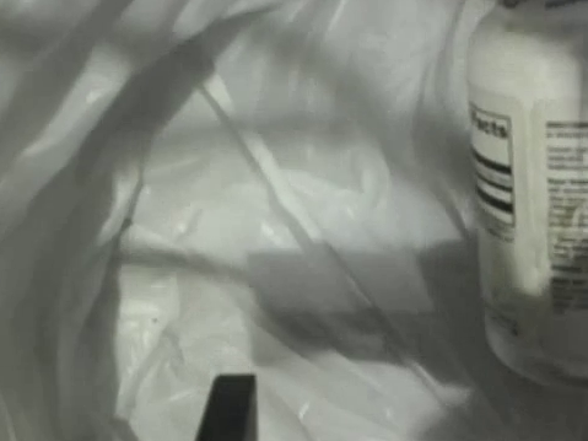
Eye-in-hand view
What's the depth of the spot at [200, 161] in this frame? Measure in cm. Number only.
18.9
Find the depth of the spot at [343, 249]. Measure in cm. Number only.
18.8
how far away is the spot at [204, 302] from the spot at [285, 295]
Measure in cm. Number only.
1.9
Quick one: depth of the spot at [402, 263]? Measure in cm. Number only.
18.7
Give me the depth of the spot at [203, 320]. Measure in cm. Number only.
20.1
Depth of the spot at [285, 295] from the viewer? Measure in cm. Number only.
19.5
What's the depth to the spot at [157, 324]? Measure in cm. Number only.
20.3
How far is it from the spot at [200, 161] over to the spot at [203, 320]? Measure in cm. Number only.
3.6
